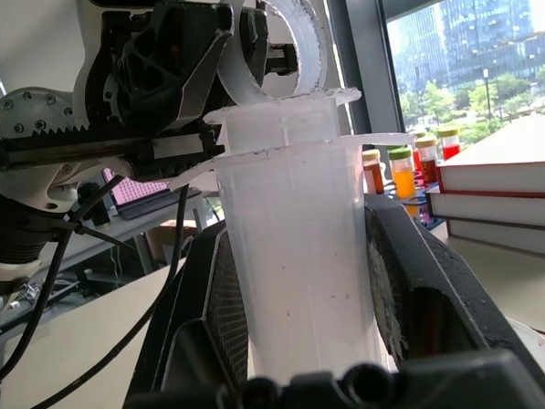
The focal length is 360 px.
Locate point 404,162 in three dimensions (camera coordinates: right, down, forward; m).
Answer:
(0.217, -0.068, 0.592)

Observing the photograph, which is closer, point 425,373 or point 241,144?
point 425,373

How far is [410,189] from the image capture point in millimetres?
599

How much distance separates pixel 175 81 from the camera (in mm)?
105

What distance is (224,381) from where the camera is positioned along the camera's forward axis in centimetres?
6.4

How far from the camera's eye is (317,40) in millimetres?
84

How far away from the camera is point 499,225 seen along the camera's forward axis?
0.40 metres

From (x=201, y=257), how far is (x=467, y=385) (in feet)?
0.18

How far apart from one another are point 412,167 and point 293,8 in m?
0.57

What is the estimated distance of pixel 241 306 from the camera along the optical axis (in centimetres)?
8.9

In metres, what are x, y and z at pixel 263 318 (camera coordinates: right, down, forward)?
(-0.002, 0.027, 0.086)

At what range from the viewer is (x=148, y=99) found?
11.1cm

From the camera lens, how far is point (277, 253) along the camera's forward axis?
8.1cm

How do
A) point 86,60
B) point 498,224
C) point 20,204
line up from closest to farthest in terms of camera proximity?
point 86,60 → point 20,204 → point 498,224

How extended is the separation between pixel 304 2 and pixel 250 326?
0.08 m

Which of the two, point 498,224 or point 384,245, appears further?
point 498,224

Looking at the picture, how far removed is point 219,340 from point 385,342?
39 mm

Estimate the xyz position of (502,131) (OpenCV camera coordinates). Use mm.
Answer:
(346, -111, 541)

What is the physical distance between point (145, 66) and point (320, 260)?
0.08m

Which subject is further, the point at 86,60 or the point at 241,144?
the point at 86,60

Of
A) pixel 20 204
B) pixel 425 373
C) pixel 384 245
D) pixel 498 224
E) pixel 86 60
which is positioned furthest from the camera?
pixel 498 224

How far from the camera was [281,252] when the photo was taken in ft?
0.27

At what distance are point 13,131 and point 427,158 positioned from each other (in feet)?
1.90
